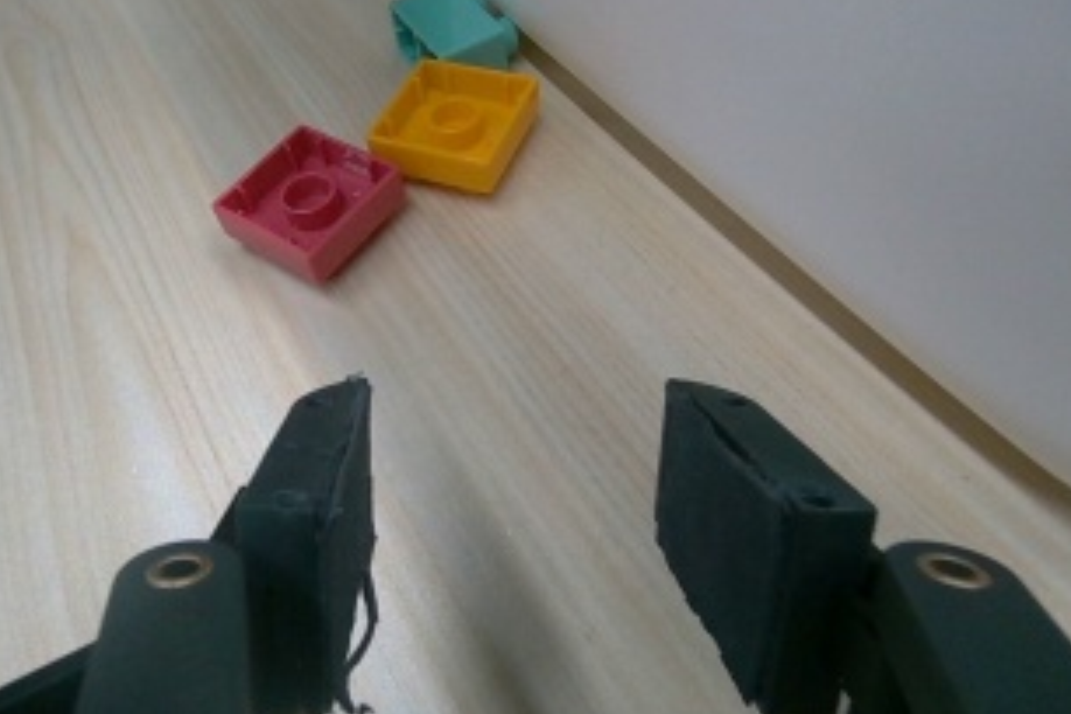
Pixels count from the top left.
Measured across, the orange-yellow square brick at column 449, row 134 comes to 34 mm.
